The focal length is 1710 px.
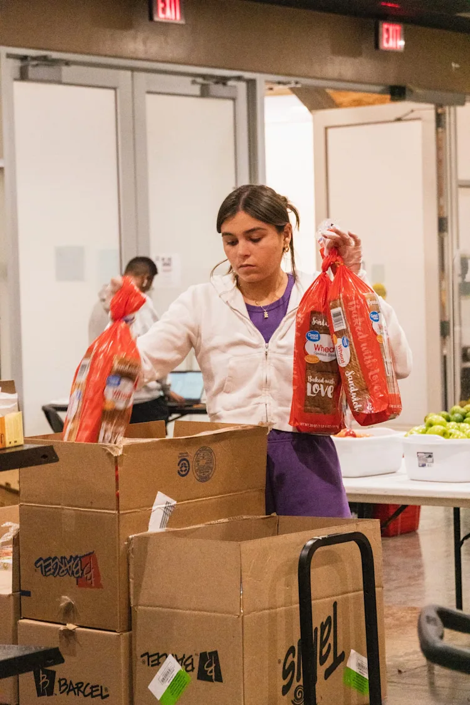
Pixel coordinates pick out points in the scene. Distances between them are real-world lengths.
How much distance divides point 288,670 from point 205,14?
7474mm

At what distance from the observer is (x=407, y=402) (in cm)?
1307

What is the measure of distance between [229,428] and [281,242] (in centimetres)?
54

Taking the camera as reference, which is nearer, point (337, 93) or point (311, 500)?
point (311, 500)

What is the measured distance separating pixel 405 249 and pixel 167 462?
9610mm

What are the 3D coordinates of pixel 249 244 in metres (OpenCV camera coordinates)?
(0.04, -0.26, 4.13)

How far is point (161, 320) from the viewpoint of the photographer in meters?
4.26

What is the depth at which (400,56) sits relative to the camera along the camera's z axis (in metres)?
12.1

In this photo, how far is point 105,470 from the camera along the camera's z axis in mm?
3597

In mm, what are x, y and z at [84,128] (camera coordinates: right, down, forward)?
(-895, -1329, 10159)

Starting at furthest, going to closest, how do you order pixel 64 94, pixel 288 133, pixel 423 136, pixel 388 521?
pixel 288 133
pixel 423 136
pixel 64 94
pixel 388 521

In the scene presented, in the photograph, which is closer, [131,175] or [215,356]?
[215,356]

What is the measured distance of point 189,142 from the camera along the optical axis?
1092 cm

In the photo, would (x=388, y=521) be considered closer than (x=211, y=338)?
No

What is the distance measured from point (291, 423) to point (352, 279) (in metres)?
0.38

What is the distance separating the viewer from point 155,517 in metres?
3.71

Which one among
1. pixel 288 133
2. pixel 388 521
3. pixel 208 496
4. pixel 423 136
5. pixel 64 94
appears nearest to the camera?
pixel 208 496

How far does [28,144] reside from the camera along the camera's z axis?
9804 mm

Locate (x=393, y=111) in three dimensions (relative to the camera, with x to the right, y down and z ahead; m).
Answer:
(1.20, -1.82, 12.96)

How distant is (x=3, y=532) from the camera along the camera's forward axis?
436 cm

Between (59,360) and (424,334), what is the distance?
3.93m

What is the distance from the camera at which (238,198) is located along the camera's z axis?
4.18m

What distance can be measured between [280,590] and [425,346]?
9.61 m
